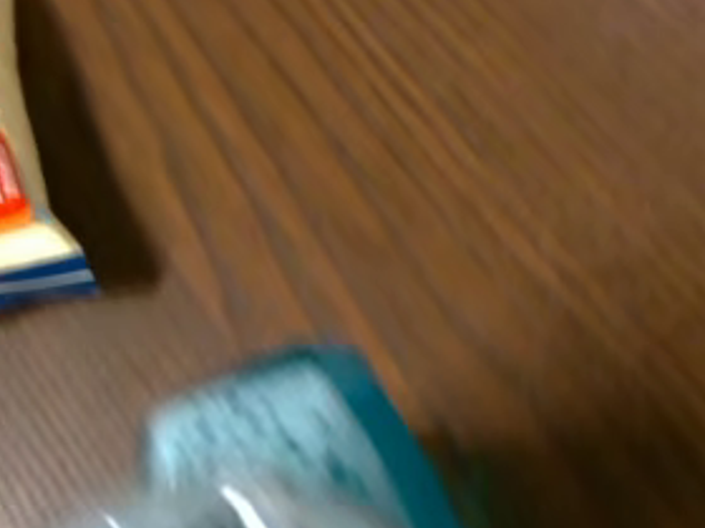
Quick one: depth of the spot at x=3, y=189?

0.208 metres.

what's the real distance the spot at x=220, y=51 to the spot at x=625, y=36

0.124 metres.

How far do you reckon the spot at x=454, y=247 is from the spot at x=265, y=338?

0.059 metres.

From this vantage point, how far off is the spot at x=625, y=36?

0.253 metres.

Say the depth of the spot at x=220, y=51.

0.261 metres.

For this image, determine the depth of the spot at x=454, y=247.

0.233 metres.

How far apart, point to point, are the spot at x=28, y=192 and the spot at x=182, y=333?

0.056 metres.

